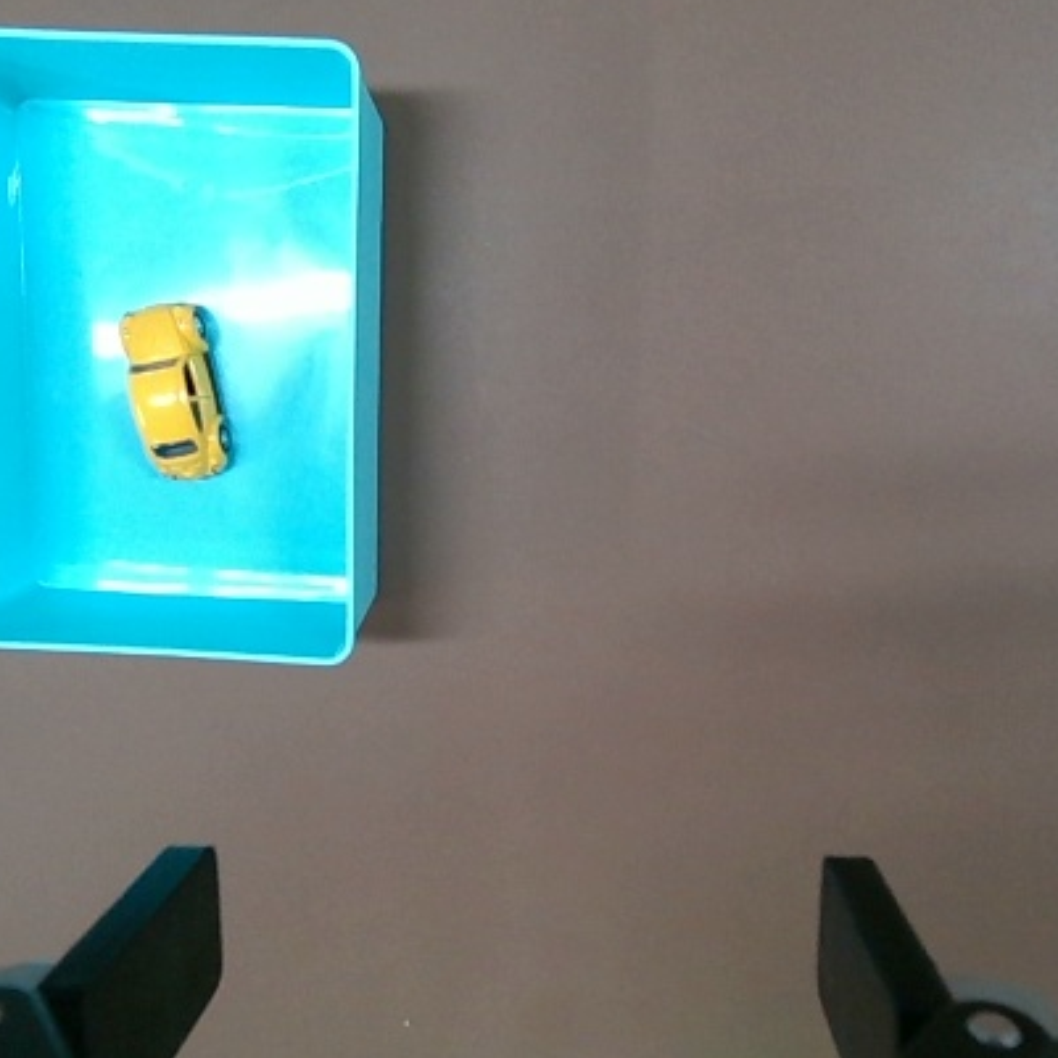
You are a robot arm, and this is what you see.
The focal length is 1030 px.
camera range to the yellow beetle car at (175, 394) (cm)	59
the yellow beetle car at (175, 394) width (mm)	49
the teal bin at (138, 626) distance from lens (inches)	23
